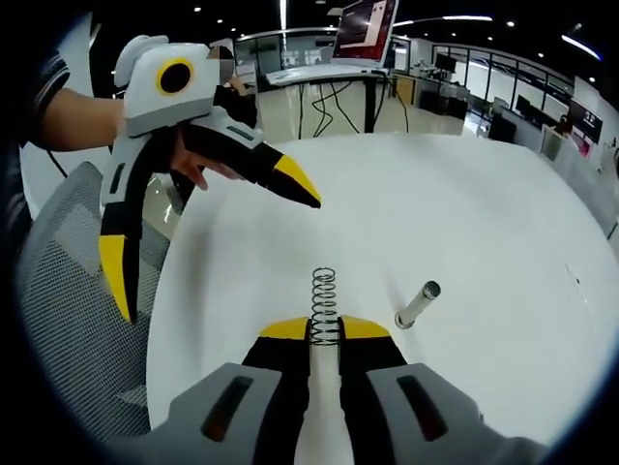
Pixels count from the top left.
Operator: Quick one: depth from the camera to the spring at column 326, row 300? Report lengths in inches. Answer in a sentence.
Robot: The range from the camera to the spring at column 326, row 300 is 6.5 in.
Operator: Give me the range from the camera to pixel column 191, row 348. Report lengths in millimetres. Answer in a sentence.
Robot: The range from the camera to pixel column 191, row 348 is 132 mm.
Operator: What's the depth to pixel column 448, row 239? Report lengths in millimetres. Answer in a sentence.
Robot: From the viewpoint of this photo, pixel column 448, row 239 is 201 mm away.
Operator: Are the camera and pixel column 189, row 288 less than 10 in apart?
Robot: yes
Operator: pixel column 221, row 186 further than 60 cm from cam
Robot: no
